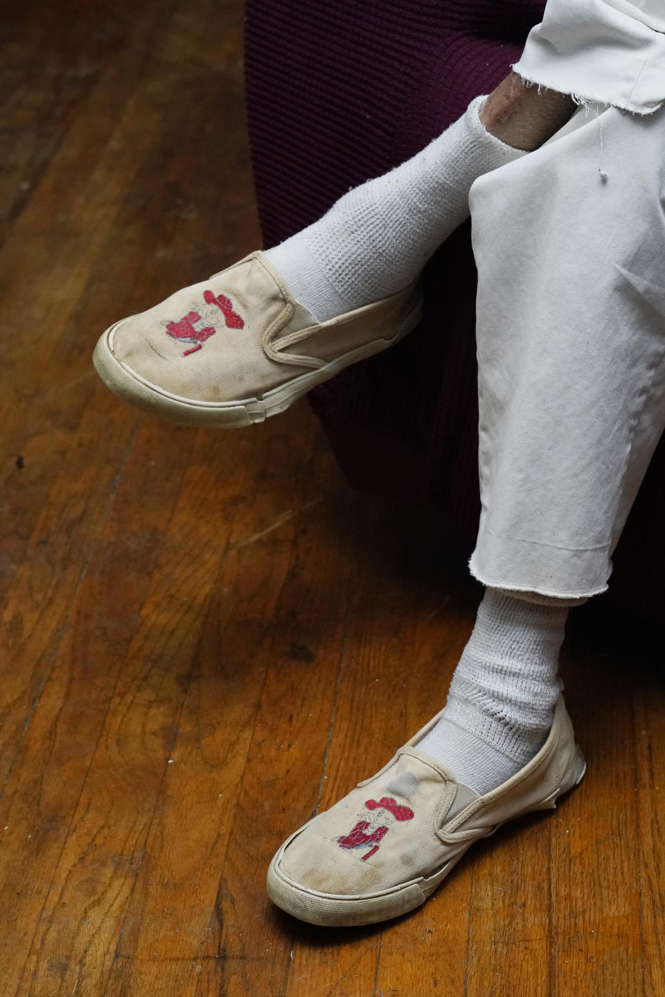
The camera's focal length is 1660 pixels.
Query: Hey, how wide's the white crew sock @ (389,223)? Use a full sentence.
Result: The physical width of the white crew sock @ (389,223) comes out to 0.08 m.
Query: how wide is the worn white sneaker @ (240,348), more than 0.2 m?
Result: no
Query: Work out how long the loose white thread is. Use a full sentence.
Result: The longest side of the loose white thread is approximately 0.05 m.
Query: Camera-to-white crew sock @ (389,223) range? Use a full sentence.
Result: The camera is separated from the white crew sock @ (389,223) by 1.27 m.
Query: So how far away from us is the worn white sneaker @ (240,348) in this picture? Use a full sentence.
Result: Measured from the camera, the worn white sneaker @ (240,348) is 1.28 m away.
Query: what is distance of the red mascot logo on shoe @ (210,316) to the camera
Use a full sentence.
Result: The depth at the red mascot logo on shoe @ (210,316) is 1.29 m.
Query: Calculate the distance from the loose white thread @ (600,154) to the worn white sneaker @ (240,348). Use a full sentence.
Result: Going straight from the loose white thread @ (600,154) to the worn white sneaker @ (240,348) covers 0.32 m.
